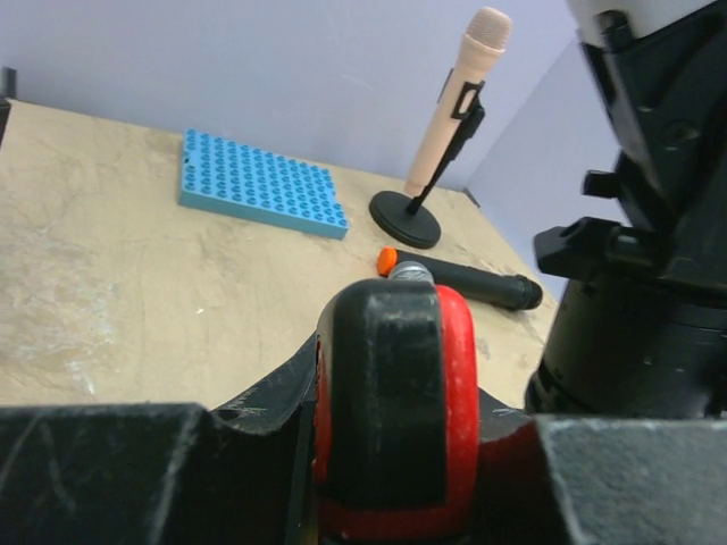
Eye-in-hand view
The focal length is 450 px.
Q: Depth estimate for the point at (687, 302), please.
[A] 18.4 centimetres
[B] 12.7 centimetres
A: [B] 12.7 centimetres
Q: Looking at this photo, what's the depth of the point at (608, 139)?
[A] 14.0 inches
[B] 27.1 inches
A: [B] 27.1 inches
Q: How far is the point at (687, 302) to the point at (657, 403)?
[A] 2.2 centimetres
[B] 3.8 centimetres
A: [B] 3.8 centimetres
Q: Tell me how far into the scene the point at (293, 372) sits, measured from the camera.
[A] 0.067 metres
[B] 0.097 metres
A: [B] 0.097 metres
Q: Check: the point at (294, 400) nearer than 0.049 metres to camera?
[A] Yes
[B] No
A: [B] No
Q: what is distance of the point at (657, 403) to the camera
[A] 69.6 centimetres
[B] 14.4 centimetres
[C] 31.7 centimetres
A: [B] 14.4 centimetres
